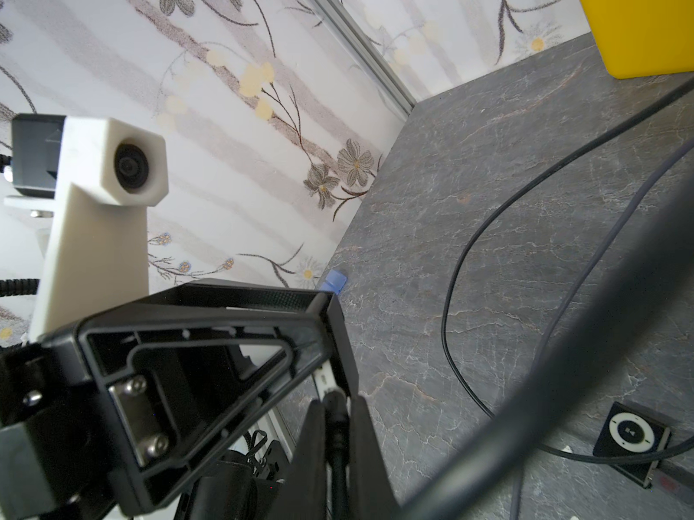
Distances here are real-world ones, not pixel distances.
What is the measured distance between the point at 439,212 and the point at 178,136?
1.621 ft

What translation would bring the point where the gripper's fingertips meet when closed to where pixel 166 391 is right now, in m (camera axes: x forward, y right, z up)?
(0.011, -0.063, 0.003)

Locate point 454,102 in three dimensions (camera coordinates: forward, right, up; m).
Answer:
(0.555, 0.202, 0.277)

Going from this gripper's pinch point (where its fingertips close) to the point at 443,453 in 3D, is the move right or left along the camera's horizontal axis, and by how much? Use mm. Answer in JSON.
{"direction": "right", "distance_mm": 97}

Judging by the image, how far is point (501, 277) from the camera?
1.096 feet

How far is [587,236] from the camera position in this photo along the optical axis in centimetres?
29.1

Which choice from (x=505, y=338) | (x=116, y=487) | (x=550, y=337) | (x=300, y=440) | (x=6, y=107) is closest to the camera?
(x=300, y=440)

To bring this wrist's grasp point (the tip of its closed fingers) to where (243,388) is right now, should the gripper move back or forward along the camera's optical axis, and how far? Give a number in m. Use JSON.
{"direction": "forward", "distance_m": 0.031}

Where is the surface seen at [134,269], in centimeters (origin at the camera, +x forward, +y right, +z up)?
(13.8, -10.3, -0.4)

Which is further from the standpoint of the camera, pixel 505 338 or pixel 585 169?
pixel 585 169

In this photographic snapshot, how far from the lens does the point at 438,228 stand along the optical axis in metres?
0.437

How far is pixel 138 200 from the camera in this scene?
0.412ft

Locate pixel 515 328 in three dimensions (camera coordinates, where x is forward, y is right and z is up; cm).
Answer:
(30.0, 16.6, -6.3)

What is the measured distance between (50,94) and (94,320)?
0.587 m

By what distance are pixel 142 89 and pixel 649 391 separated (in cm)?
74.2

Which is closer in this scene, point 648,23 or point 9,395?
point 9,395

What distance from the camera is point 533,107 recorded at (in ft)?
1.355

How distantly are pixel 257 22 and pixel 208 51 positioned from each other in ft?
0.391

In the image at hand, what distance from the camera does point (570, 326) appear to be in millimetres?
270

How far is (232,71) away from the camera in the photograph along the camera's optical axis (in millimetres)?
567

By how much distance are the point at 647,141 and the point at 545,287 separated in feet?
0.530

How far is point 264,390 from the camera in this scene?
109 millimetres

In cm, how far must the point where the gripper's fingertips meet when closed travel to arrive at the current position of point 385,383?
30.6

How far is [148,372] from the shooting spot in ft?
0.341

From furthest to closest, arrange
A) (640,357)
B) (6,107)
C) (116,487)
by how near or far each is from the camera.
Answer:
(6,107) → (640,357) → (116,487)

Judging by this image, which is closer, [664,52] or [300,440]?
[300,440]

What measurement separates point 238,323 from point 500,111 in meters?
0.504
